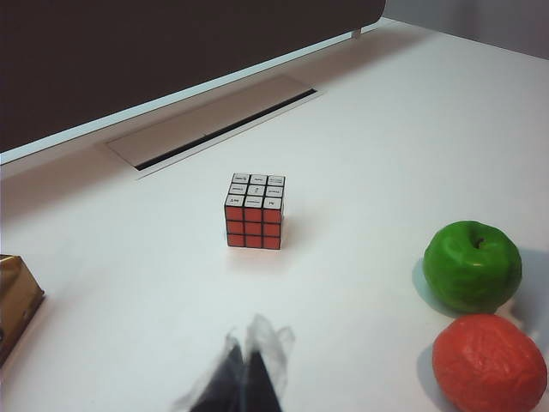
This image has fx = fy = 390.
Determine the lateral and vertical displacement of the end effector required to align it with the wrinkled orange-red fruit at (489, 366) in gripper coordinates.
14.3 cm right, 13.5 cm down
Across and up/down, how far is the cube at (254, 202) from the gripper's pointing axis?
2.1 cm left, 10.4 cm down
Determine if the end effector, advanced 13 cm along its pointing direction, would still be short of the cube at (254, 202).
Yes
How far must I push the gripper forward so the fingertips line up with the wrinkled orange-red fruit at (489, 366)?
~10.9 cm
